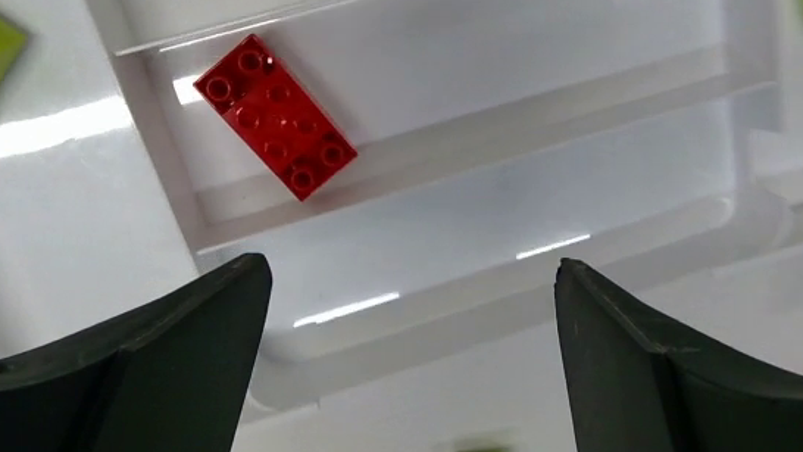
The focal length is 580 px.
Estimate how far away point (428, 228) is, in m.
0.279
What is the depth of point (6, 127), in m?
0.234
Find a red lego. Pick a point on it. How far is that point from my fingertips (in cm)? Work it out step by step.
Where the fingertips would meet: pixel (404, 269), depth ≈ 14.9 cm
Red lego: pixel (249, 87), depth ≈ 22.8 cm
Ahead = object depth - fingertip depth = 22.8 - 14.9 = 7.9 cm
Right of the fingertips ≈ -6.5 cm
Down from the fingertips ≈ -6.3 cm
Total distance = √(ahead² + right² + down²) = √(7.9² + (-6.5)² + (-6.3)²) = 12.0 cm
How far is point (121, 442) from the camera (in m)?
0.081
